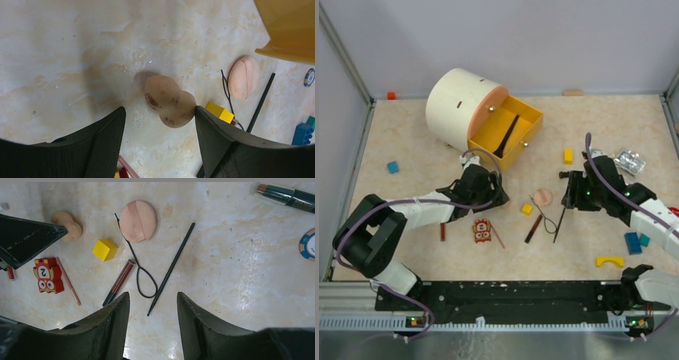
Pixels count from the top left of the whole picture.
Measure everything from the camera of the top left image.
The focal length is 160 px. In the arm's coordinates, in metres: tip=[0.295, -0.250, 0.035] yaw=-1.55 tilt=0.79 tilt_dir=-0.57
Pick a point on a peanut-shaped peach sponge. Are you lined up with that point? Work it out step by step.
Peanut-shaped peach sponge: pixel (170, 100)
Going straight down, the gripper lands at: (160, 109)
Error right in the image ≈ 0.002 m
Error up in the image ≈ 0.012 m
Image right, in the arm's axes = (cos(yaw), sin(yaw)) = (cos(-1.55), sin(-1.55)) = (0.021, -1.000)
Image up, in the arm's axes = (-sin(yaw), cos(yaw)) = (1.000, 0.021)
Move = error right × image right + error up × image up = 0.002 × (0.021, -1.000) + 0.012 × (1.000, 0.021) = (0.012, -0.002) m
New position = tip + move = (0.295, -0.250) + (0.012, -0.002) = (0.307, -0.252) m
Length of the move = √(0.012² + (-0.002)²) = 0.012 m
Lined up (within 0.02 m)? 0.012 < 0.02, so yes
